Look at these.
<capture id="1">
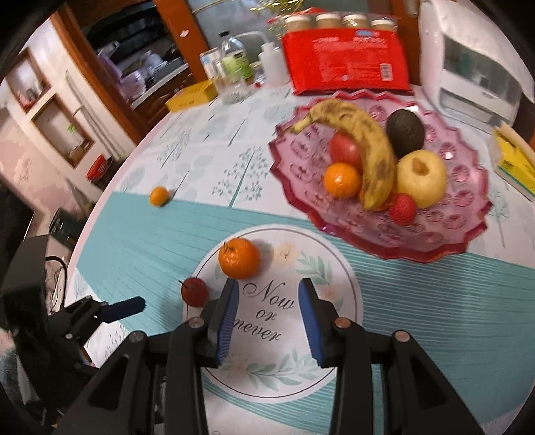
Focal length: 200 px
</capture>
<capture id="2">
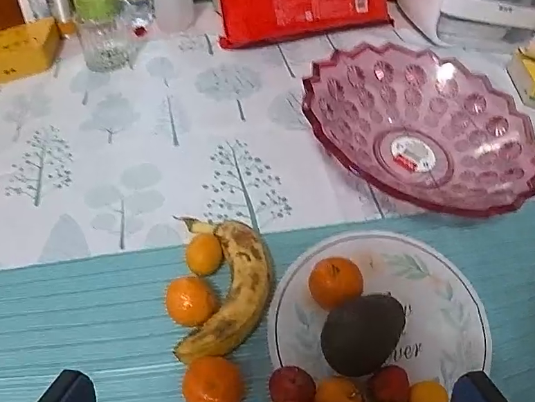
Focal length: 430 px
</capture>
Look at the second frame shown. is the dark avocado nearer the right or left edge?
right
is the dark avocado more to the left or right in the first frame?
right
